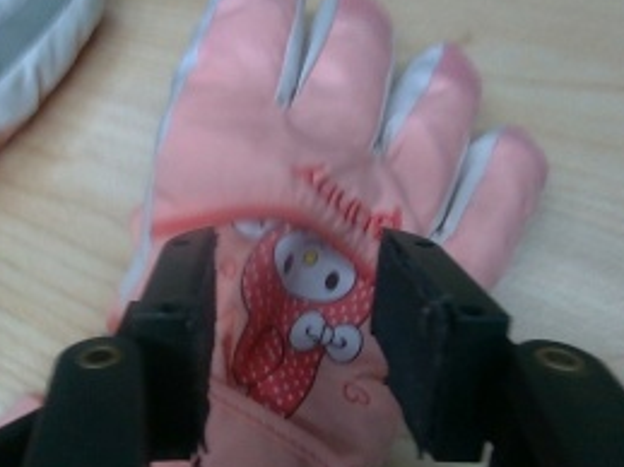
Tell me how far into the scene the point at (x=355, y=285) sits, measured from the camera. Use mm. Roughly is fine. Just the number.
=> 122
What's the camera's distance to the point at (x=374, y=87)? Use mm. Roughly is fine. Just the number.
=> 155
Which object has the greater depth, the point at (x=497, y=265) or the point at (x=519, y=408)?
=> point at (x=497, y=265)
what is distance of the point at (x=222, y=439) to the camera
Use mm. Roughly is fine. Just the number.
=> 99
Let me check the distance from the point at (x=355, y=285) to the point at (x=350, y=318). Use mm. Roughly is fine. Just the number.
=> 8
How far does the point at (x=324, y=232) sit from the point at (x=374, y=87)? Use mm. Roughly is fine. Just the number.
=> 55
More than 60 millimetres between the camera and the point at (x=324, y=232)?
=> Yes.
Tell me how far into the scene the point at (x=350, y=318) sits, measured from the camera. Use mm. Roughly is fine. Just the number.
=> 119
